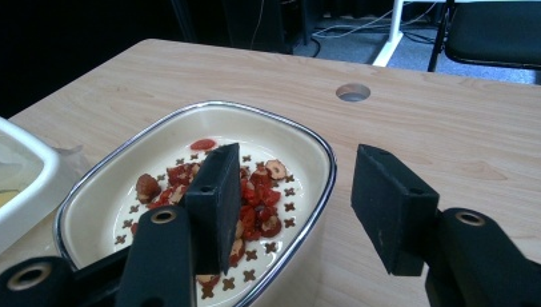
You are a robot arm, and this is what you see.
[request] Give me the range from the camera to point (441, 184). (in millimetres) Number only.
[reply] 293
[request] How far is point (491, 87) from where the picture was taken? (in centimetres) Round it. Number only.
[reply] 39
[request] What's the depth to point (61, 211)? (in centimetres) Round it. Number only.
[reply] 16
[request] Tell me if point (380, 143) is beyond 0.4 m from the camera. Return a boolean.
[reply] False
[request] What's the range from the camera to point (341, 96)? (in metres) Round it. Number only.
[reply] 0.43
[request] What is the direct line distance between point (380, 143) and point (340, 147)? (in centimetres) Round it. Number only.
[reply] 5
